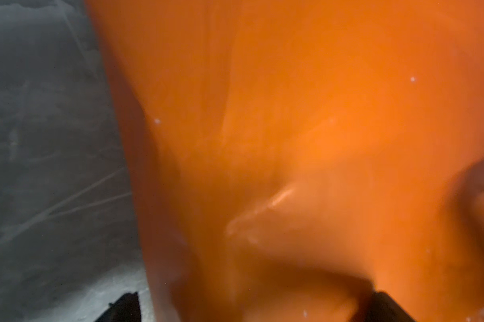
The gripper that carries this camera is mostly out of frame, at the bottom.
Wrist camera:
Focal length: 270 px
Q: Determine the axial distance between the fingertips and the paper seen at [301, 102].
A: 0.6 centimeters more.
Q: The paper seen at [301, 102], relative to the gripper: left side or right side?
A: Right for the paper seen at [301, 102].
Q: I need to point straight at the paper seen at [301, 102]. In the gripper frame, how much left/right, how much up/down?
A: Move 1.2 centimeters to the right and 6.9 centimeters up.
